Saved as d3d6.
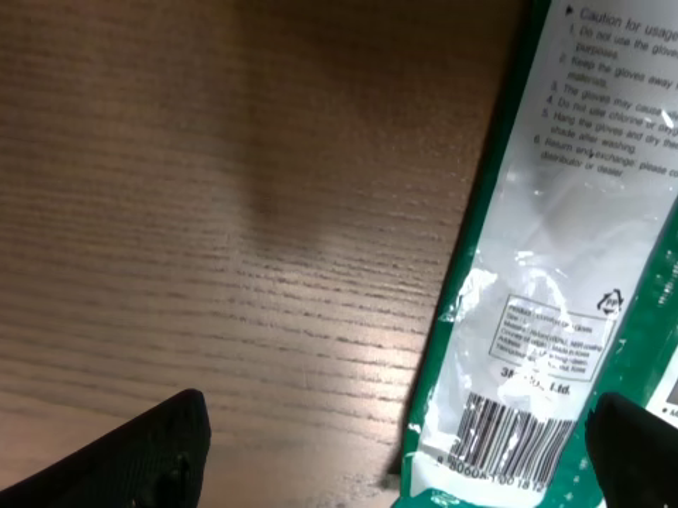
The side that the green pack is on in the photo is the right.
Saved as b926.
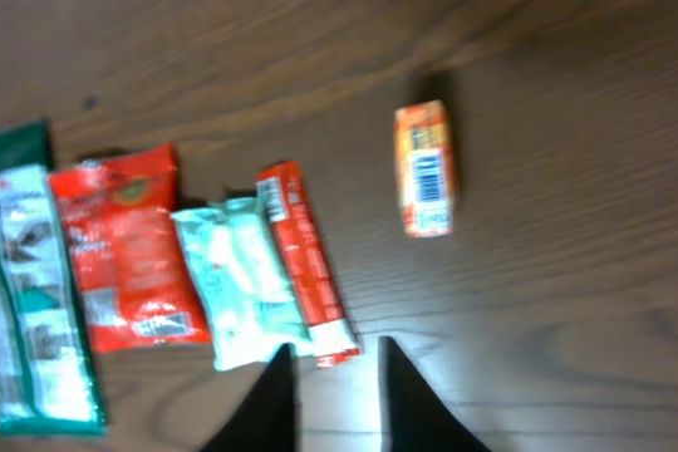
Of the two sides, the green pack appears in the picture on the left.
